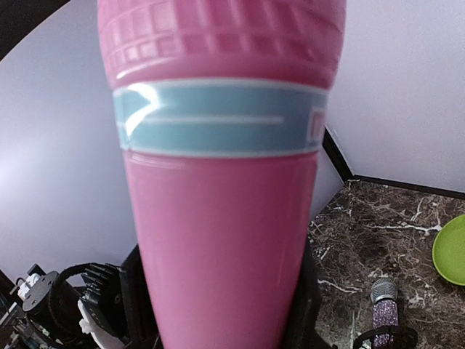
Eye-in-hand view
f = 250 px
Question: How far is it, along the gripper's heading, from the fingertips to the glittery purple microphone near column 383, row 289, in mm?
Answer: roughly 152 mm

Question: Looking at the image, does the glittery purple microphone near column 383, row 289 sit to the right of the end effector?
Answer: yes

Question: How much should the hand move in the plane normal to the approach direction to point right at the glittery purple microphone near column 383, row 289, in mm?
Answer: right by 259 mm / down by 222 mm

